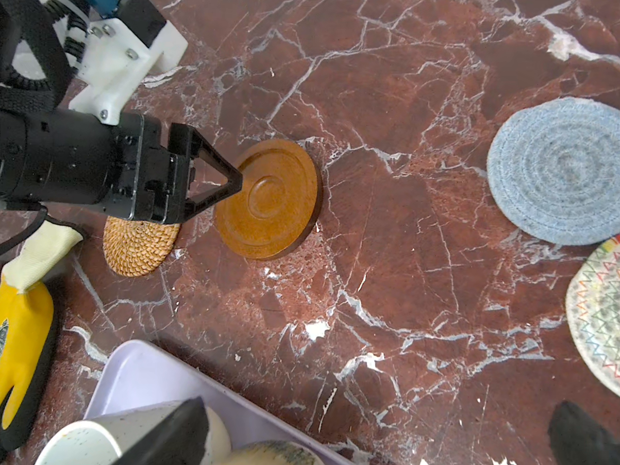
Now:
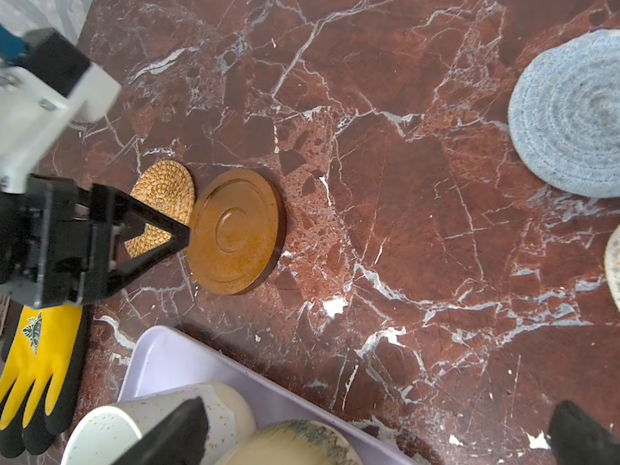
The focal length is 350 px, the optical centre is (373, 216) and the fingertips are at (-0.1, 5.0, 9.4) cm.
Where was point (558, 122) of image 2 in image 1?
[530, 174]
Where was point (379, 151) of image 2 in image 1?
[368, 185]
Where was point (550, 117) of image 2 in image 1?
[523, 168]
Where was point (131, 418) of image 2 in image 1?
[110, 433]
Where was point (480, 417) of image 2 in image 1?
[449, 443]
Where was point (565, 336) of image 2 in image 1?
[529, 369]
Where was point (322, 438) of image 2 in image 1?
[300, 459]
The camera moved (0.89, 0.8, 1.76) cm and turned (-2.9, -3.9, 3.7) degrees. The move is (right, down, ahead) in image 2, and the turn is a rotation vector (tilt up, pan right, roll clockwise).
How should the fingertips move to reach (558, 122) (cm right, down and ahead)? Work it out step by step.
In image 1: (530, 174)
Lens distortion: small, but non-square pixels can throw off triangulation
Depth by eye: about 23.1 cm
Right of the camera: about 12.3 cm
Down from the camera: about -5.9 cm
From the fingertips = (right, down, depth) - fingertips = (12.3, -5.9, 23.1) - (-0.1, 5.0, 9.4) = (12.4, -10.9, 13.7) cm
Between the fingers? no
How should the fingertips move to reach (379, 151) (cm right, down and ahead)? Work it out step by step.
In image 1: (368, 185)
Lens distortion: small, but non-square pixels can throw off triangulation
Depth by eye: about 28.5 cm
Right of the camera: about 0.5 cm
Down from the camera: about -5.0 cm
From the fingertips = (right, down, depth) - fingertips = (0.5, -5.0, 28.5) - (-0.1, 5.0, 9.4) = (0.6, -10.0, 19.1) cm
Between the fingers? no
